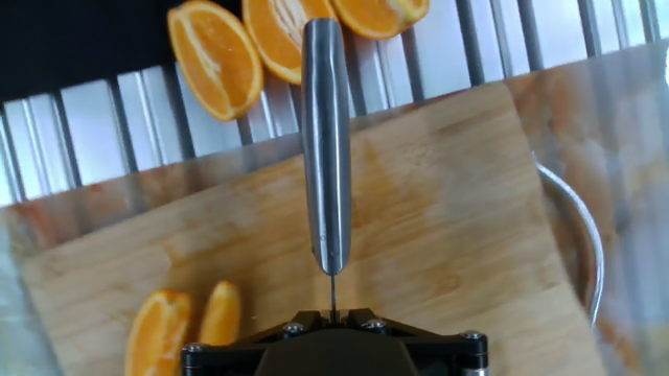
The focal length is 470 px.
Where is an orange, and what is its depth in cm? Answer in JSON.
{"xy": [212, 43], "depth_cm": 28.7}
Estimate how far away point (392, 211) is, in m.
0.307
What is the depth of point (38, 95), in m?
0.321
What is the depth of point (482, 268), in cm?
30.9
